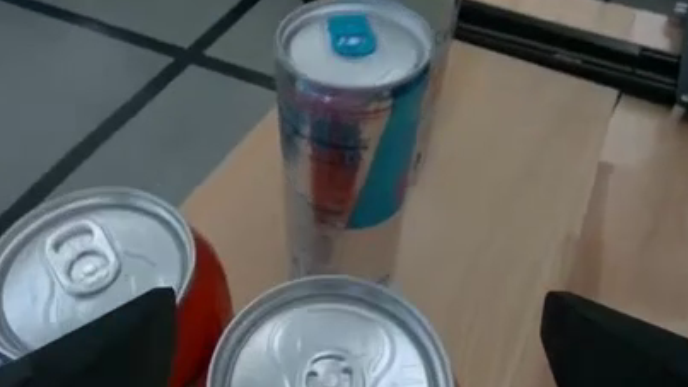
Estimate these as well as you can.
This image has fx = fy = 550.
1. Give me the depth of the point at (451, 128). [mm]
about 354 mm
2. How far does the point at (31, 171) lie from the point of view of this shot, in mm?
about 1647 mm
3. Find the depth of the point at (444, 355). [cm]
about 13.0 cm
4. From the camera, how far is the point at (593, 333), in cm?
about 9.1 cm
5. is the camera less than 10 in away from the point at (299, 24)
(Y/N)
Y
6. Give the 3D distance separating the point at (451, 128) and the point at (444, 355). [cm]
about 24.1 cm
